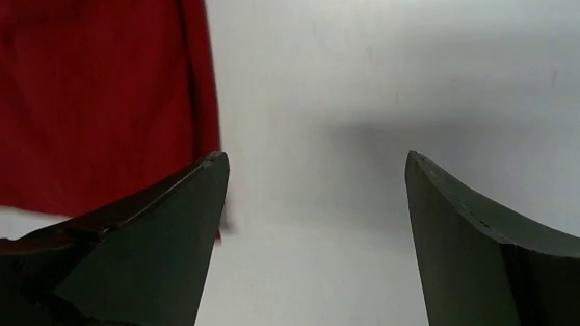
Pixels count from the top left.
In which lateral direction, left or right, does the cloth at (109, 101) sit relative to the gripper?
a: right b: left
b
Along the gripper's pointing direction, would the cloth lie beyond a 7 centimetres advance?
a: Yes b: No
a
